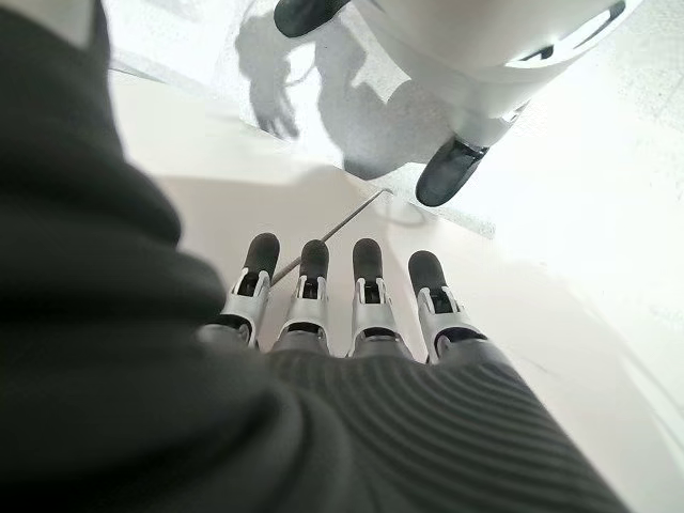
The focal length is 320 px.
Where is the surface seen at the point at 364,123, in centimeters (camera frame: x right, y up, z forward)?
(8.6, 23.2, 55.2)

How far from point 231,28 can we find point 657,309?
853 mm

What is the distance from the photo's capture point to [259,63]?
572 millimetres

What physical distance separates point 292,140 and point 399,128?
7.58 inches

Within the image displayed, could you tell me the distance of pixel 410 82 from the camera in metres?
0.51

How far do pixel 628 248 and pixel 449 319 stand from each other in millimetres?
597

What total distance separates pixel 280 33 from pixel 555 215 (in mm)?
547

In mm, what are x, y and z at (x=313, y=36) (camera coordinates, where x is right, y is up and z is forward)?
(-3, 372, 538)

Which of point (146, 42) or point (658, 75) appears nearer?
point (658, 75)

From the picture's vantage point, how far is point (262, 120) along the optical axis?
23.54 inches

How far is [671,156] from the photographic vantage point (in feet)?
1.46

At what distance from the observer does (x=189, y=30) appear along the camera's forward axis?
59.0 cm

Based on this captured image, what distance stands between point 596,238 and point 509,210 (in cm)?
13.6

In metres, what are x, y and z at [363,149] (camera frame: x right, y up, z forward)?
(0.086, 0.192, 0.564)

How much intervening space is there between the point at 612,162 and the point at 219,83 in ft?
2.18

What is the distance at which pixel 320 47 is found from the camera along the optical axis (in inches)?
21.23

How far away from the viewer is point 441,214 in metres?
0.56

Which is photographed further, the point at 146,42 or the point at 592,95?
the point at 146,42

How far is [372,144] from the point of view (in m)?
0.56

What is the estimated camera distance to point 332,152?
0.58 m
